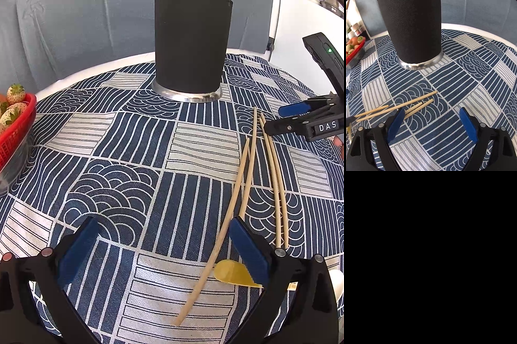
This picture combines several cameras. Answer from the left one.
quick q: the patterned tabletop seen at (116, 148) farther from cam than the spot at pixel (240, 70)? No
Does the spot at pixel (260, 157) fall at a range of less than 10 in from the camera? Yes
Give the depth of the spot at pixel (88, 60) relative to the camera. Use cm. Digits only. 29
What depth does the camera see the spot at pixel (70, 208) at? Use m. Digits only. 0.12
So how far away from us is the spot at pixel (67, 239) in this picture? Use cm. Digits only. 7
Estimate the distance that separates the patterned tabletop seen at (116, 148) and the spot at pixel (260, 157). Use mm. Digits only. 156
